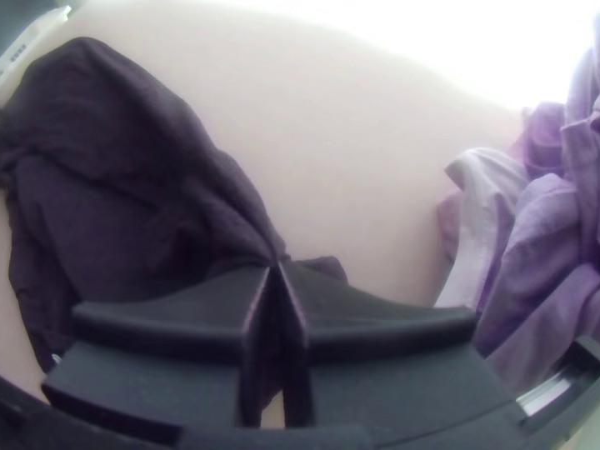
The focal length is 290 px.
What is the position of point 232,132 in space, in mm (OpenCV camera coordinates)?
(-64, -86, 254)

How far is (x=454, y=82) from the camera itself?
274 mm

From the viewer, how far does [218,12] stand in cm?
32.1

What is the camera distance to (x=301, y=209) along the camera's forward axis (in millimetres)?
232

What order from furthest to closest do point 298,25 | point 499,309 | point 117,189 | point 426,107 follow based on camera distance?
point 298,25, point 426,107, point 117,189, point 499,309

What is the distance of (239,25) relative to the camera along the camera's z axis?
30.8cm

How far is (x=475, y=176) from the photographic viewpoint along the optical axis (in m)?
0.17

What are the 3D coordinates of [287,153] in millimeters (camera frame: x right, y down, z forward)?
(-10, -63, 247)

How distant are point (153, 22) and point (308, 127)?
340mm

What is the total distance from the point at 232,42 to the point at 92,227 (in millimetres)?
270

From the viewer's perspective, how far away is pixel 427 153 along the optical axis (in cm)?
24.6

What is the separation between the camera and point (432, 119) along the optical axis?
258mm

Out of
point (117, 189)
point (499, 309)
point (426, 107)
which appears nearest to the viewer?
point (499, 309)

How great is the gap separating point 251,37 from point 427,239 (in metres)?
0.31

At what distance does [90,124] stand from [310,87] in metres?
0.24

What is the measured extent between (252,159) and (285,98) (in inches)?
3.01

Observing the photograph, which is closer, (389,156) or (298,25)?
(389,156)

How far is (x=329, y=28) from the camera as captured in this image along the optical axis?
0.989ft

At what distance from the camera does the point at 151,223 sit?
8.34 inches

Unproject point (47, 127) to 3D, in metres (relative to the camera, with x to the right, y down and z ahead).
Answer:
(-0.311, -0.111, 0.234)

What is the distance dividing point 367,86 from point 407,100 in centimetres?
4.5

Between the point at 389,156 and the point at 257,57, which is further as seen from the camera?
the point at 257,57
